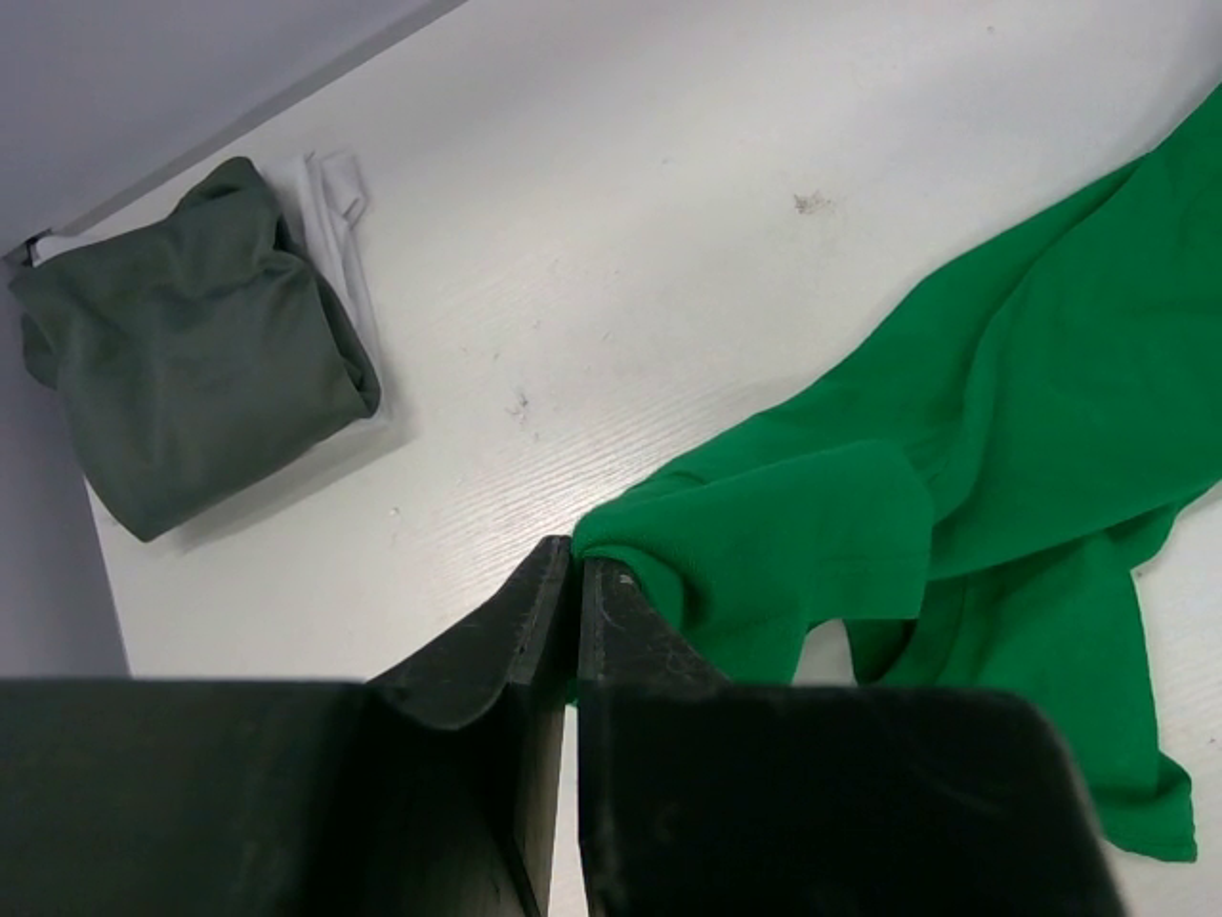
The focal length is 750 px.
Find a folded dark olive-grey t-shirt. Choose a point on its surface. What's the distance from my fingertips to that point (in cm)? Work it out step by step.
Where the fingertips would meet: pixel (575, 555), depth ≈ 14.9 cm
Folded dark olive-grey t-shirt: pixel (184, 344), depth ≈ 40.8 cm
Ahead = object depth - fingertip depth = 40.8 - 14.9 = 25.9 cm
Right of the fingertips ≈ -22.6 cm
Down from the fingertips ≈ -8.6 cm
Total distance = √(ahead² + right² + down²) = √(25.9² + (-22.6)² + (-8.6)²) = 35.4 cm
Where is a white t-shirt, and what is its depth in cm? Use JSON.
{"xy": [344, 191], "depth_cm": 47.0}
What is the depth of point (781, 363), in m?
0.395
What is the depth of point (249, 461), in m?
0.402
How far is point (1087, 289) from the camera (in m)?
0.354
